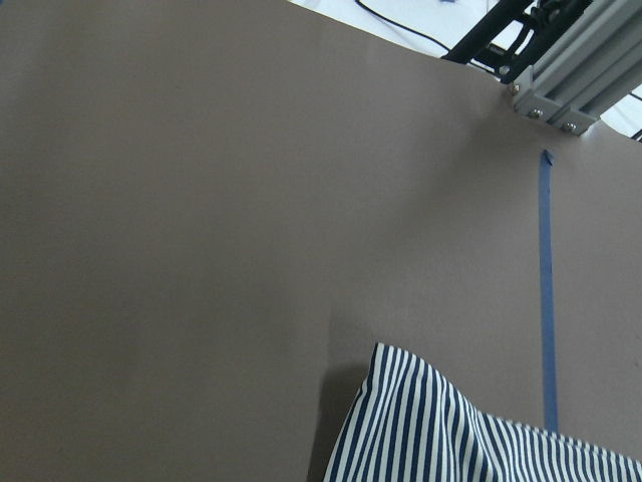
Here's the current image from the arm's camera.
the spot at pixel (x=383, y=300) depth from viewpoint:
0.285 meters
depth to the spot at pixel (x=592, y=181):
0.379 meters
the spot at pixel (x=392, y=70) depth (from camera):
0.364 meters
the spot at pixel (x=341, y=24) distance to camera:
0.368 meters
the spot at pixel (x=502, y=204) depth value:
0.342 meters
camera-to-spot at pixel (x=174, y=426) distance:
0.227 meters
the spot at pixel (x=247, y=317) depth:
0.257 meters
